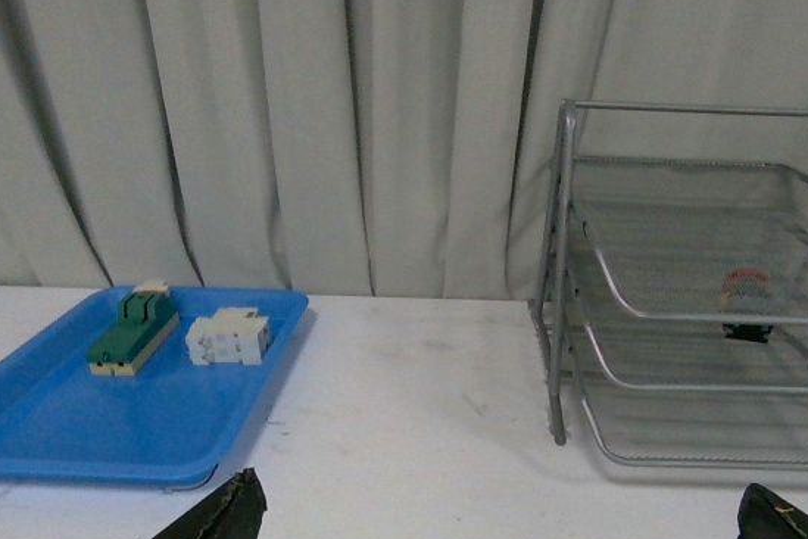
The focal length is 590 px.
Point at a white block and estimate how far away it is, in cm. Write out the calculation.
Pixel: (228, 336)
Edge pixels: (187, 335), (270, 335)
Size in pixels = 270 − 187 = 83 px
Physical size ≈ 8.4 cm
Depth = focal length × physical size / size in pixels = 590 × 8.4 / 83 = 59.7 cm
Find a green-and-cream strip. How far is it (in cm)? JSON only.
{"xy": [134, 329], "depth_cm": 62.8}
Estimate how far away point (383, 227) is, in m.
0.697
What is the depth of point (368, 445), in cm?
51.1
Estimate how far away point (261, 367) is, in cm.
57.9
